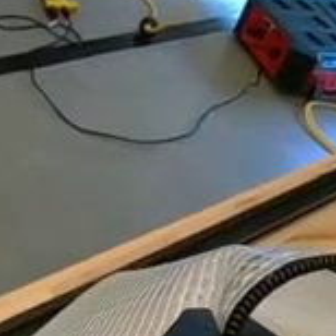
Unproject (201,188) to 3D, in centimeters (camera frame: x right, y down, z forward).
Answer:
(8.1, 5.5, 177.4)

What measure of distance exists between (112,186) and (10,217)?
0.281 meters

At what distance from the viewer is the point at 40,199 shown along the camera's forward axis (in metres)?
1.542

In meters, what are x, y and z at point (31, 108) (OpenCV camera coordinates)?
(-0.341, -0.146, 1.762)

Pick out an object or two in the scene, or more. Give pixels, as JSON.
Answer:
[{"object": "mesh bag", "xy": [114, 335]}]

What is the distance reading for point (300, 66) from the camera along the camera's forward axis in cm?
222.1

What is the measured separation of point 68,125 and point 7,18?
435mm

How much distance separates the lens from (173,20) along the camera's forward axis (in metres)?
2.328

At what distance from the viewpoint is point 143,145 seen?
71.45 inches

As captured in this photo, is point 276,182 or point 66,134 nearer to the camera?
point 276,182

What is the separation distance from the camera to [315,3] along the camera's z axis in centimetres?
249.3

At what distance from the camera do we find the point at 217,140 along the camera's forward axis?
194.5 centimetres

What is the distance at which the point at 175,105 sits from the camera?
199.1 cm

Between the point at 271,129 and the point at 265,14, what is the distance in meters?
0.449

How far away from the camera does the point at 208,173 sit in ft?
5.999

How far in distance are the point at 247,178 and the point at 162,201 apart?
11.64 inches
